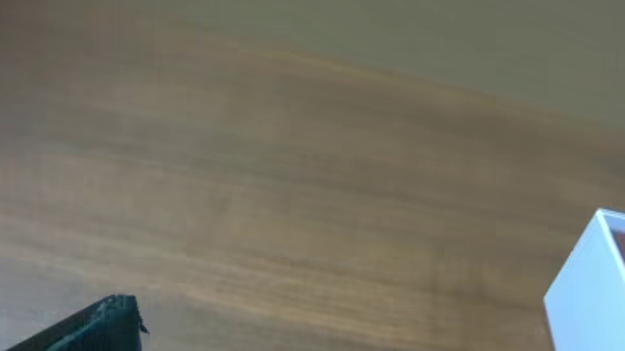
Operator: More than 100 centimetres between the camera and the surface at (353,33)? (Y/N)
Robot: N
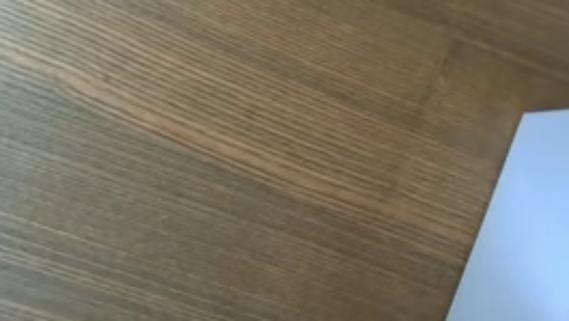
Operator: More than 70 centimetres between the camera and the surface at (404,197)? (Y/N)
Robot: N
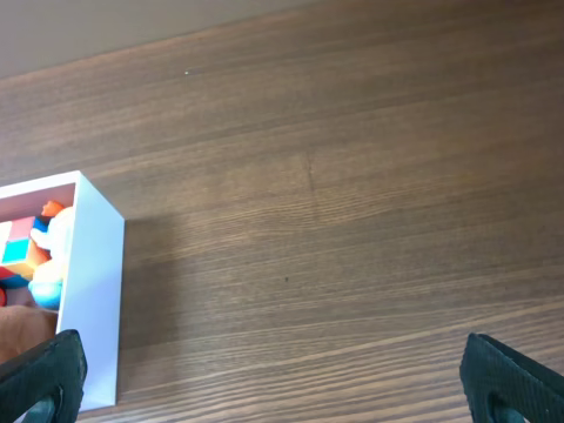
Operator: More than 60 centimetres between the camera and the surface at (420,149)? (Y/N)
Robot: N
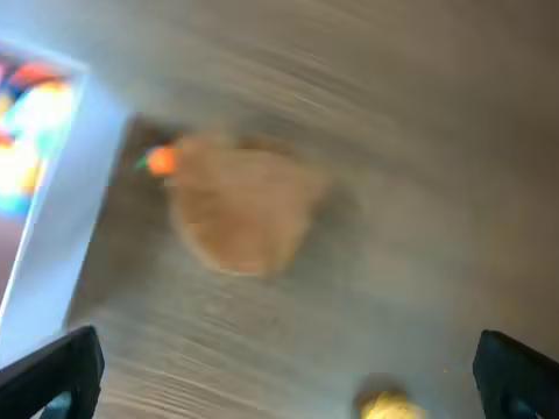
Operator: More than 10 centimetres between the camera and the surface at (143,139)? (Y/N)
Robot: Y
